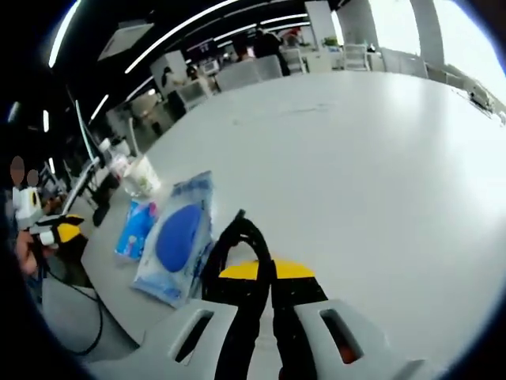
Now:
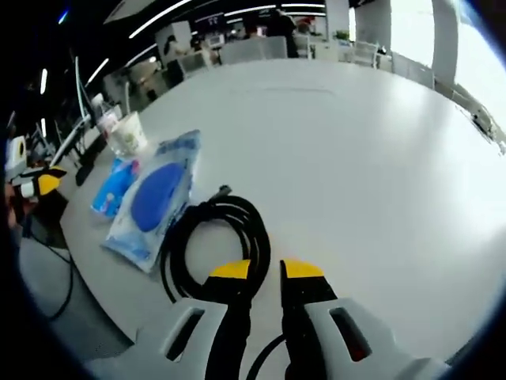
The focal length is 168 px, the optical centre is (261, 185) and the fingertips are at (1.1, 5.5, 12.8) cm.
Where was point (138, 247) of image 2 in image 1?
[168, 287]
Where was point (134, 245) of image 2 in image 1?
[164, 286]
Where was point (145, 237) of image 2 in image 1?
[173, 277]
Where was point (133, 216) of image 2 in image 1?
[158, 258]
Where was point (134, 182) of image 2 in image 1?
[154, 224]
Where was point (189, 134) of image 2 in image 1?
[201, 176]
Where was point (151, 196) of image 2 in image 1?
[174, 238]
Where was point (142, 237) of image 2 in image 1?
[171, 278]
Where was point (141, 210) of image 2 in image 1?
[166, 251]
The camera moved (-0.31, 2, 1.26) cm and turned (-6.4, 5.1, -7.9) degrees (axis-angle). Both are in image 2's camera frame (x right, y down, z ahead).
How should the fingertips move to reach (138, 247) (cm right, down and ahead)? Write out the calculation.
Match in image 1: (168, 287)
Lens distortion: too large to triangulate
Depth ≈ 14.6 cm
Right of the camera ≈ -14.4 cm
Down from the camera ≈ 7.3 cm
Offset = (right, down, depth) − fingertips = (-14.4, 7.3, 14.6) − (1.1, 5.5, 12.8) = (-15.5, 1.8, 1.8) cm
Would the fingertips close on that exact spot? no
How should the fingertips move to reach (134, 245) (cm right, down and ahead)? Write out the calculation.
Match in image 1: (164, 286)
Lens distortion: too large to triangulate
Depth ≈ 14.6 cm
Right of the camera ≈ -15.1 cm
Down from the camera ≈ 7.2 cm
Offset = (right, down, depth) − fingertips = (-15.1, 7.2, 14.6) − (1.1, 5.5, 12.8) = (-16.2, 1.7, 1.8) cm
Would the fingertips close on that exact spot? no
